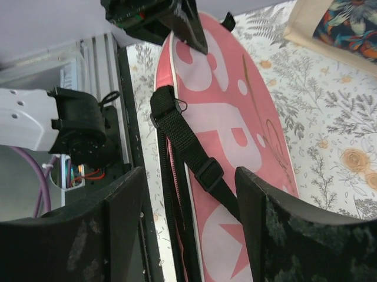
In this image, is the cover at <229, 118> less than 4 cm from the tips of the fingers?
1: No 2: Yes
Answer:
1
